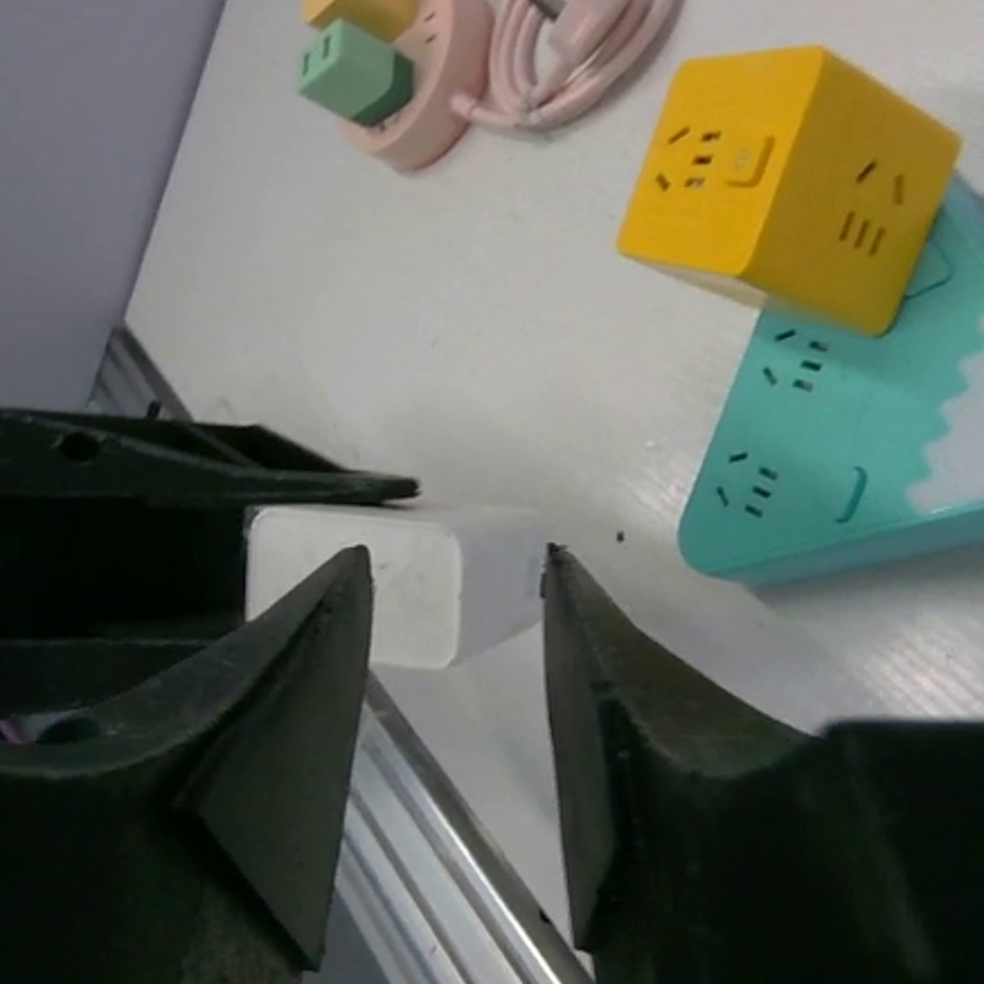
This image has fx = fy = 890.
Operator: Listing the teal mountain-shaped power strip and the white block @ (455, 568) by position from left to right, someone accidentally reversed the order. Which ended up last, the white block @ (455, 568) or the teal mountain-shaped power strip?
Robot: the white block
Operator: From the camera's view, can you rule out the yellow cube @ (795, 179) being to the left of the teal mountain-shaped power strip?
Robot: no
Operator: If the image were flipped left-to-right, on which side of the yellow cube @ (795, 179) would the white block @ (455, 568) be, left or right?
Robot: right
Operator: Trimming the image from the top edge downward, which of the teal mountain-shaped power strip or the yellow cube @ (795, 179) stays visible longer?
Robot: the teal mountain-shaped power strip
